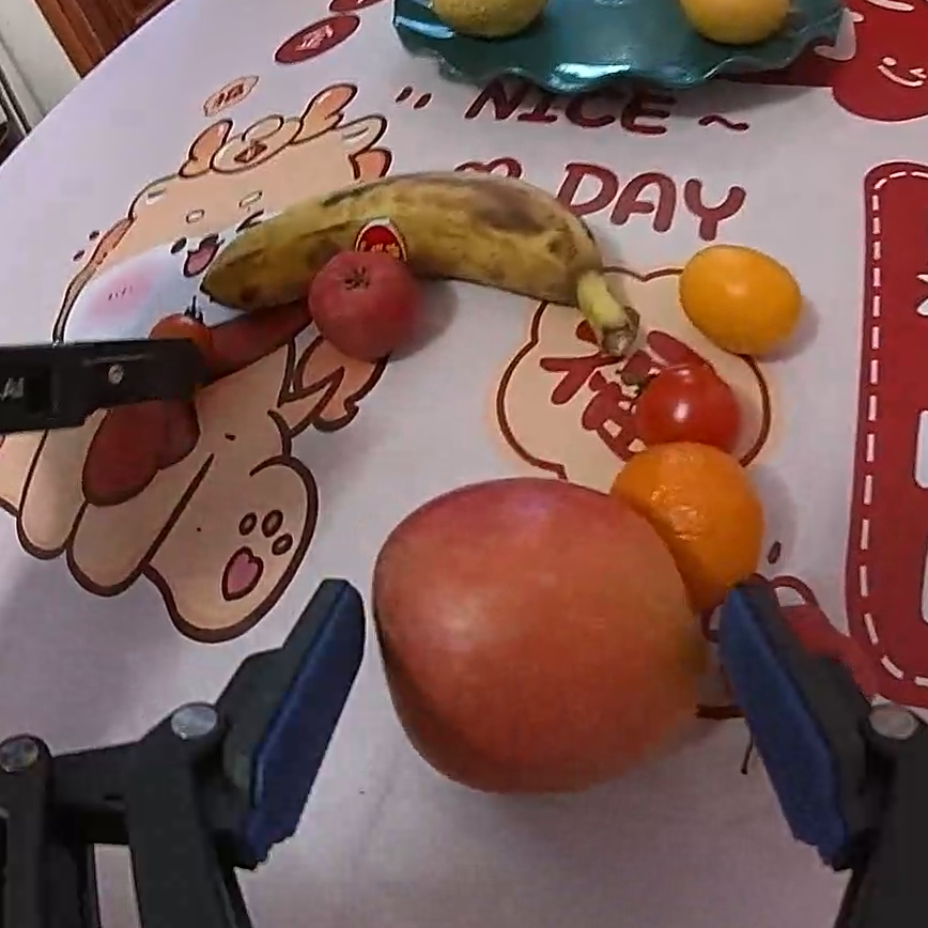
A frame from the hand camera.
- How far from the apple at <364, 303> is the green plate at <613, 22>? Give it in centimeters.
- 21.7 cm
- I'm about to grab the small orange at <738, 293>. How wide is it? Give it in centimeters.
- 3.6 cm
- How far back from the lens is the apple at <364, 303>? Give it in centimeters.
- 18.9 cm
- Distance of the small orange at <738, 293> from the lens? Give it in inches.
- 6.8 in
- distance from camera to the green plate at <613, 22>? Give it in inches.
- 11.4 in
